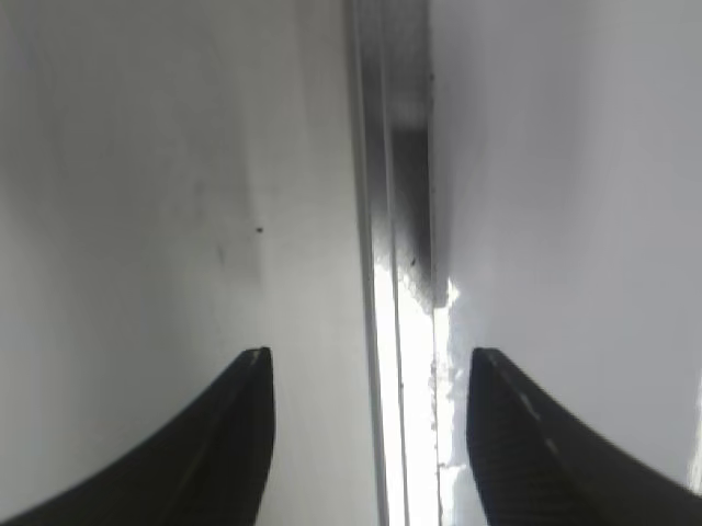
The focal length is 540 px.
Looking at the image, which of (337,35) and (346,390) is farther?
(346,390)

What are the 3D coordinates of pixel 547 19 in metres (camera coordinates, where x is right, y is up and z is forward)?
(0.047, 0.053, 0.129)

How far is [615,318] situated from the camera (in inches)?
6.12

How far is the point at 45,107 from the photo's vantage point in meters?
0.135

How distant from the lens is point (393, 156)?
139mm

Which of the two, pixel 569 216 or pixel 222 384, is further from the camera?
pixel 569 216

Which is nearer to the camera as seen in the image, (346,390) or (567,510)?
(567,510)

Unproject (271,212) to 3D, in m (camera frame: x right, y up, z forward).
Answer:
(-0.021, 0.009, 0.145)

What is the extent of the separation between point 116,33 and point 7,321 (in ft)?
0.284

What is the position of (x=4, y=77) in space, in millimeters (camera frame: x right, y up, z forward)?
(-84, 41, 132)

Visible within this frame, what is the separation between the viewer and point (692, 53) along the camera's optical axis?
132mm

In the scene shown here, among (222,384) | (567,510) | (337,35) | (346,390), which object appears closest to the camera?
(567,510)

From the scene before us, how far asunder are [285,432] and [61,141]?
10.4cm

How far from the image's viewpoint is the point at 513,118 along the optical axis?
0.136 meters

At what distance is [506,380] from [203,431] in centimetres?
5.3

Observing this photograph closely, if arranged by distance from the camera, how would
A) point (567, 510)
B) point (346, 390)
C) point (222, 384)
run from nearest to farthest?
point (567, 510) → point (222, 384) → point (346, 390)

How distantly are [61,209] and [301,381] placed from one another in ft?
0.268

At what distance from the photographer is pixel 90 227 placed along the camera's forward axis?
14.6cm

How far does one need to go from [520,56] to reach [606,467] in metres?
0.095

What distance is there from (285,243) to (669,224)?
4.08 inches

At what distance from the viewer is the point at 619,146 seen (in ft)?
0.456

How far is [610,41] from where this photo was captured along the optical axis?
0.130 meters

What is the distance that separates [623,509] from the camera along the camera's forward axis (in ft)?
0.207
